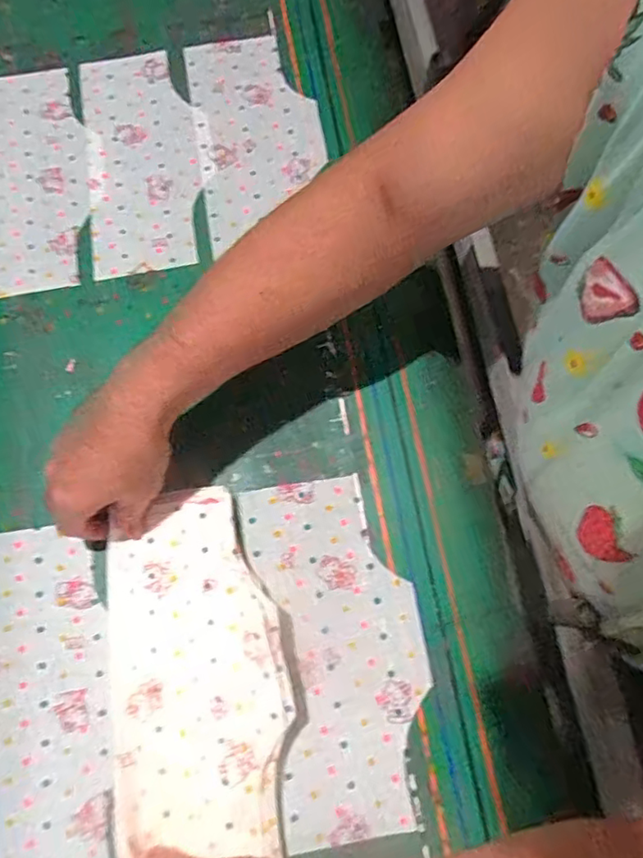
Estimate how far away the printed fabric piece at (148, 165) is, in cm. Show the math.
Edge pixels: (136, 55), (152, 271)
Actual size: about 23.5 cm
Apparent size = sqrt((152 - 136)^2 + (271 - 55)^2) = 217 px
Focal length: about 580 px
Depth = focal length * actual size / apparent size = 580 * 23.5 / 217 = 62.8 cm
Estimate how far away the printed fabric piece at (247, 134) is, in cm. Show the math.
Edge pixels: (188, 48), (217, 259)
Actual size: about 23.2 cm
Apparent size = sqrt((217 - 188)^2 + (259 - 48)^2) = 213 px
Depth = focal length * actual size / apparent size = 580 * 23.2 / 213 = 63.2 cm
